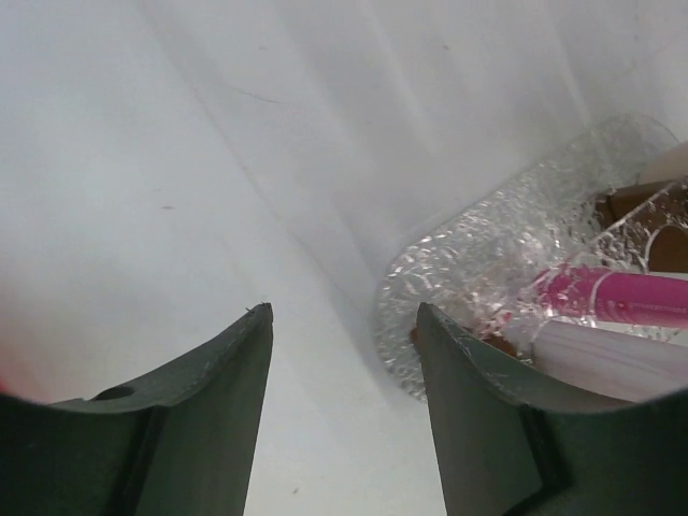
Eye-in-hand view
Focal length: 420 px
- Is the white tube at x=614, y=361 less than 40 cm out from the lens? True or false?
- True
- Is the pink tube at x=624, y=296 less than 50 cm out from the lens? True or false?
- True
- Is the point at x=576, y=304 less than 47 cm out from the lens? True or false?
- True
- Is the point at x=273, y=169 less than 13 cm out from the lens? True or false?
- False
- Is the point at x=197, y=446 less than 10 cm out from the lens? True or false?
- True
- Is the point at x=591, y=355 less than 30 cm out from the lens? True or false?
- True
